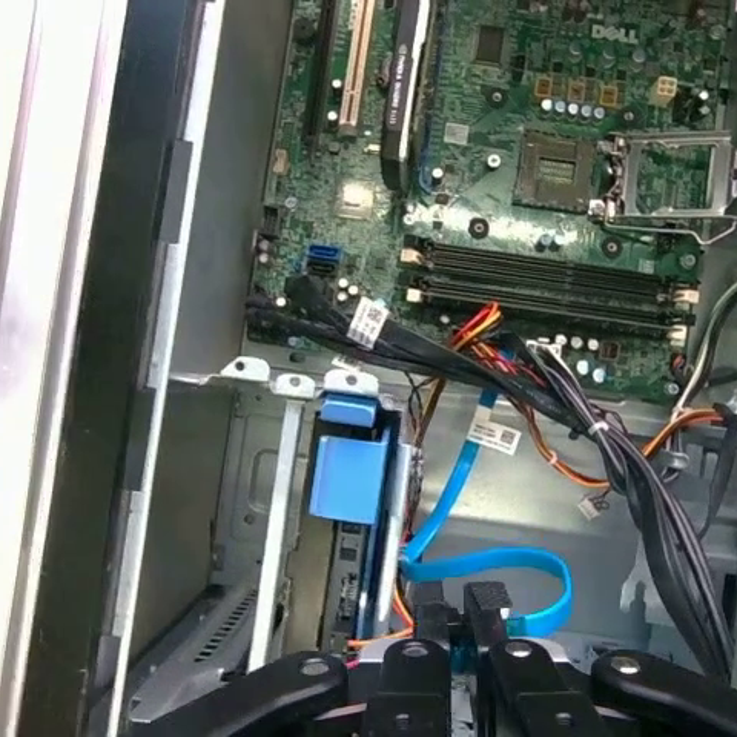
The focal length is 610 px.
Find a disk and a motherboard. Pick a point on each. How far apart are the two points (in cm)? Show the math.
Disk: at (347, 481), depth ≈ 19.6 cm
Motherboard: at (544, 154), depth ≈ 33.9 cm
Difference across the image ≈ 18.3 cm
Depth difference = 33.9 − 19.6 = 14.3 cm
Distance = √(difference across the image² + depth difference²) = √(18.3² + 14.3²) = 23.2 cm
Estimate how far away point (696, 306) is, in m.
0.34
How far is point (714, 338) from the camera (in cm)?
33.7
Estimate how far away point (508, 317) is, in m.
0.33
